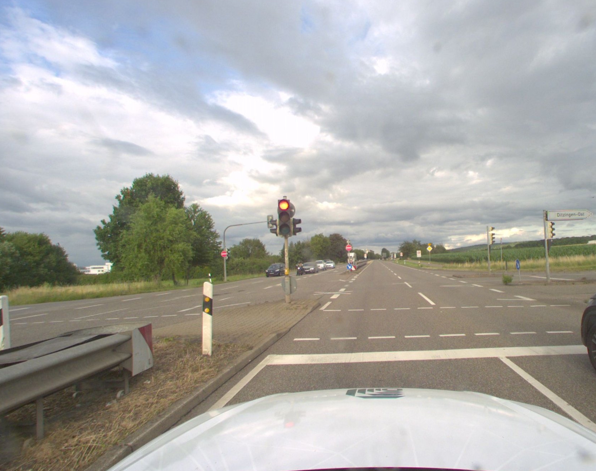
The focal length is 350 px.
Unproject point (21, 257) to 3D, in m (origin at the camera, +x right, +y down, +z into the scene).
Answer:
(-59.04, 5.37, 90.78)

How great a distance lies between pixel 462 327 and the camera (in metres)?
6.64

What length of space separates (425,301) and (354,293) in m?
4.49

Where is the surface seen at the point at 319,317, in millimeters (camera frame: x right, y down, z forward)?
(631, 2152, 9104)

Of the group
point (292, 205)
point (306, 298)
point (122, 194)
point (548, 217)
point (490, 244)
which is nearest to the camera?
point (292, 205)

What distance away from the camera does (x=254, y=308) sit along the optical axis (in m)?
10.8

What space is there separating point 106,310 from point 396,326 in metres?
13.3

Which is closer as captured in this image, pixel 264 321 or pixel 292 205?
pixel 264 321

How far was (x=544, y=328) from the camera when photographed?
613cm

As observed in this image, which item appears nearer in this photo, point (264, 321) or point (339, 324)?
point (339, 324)

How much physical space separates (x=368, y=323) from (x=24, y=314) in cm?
1727

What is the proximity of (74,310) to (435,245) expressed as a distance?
38.0m

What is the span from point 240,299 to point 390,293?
6420 millimetres

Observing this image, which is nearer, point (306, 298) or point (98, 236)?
point (306, 298)

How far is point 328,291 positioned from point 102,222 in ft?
99.9

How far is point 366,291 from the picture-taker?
52.4ft

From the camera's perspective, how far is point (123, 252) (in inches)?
1376

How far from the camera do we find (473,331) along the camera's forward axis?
6251mm

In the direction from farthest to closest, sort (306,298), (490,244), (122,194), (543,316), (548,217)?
1. (122,194)
2. (490,244)
3. (548,217)
4. (306,298)
5. (543,316)

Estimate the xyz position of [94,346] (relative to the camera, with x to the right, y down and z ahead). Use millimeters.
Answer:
(-1896, 1070, 3763)

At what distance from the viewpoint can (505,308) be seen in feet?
29.5

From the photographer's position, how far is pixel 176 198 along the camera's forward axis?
4315cm

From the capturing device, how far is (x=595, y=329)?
3.64 metres
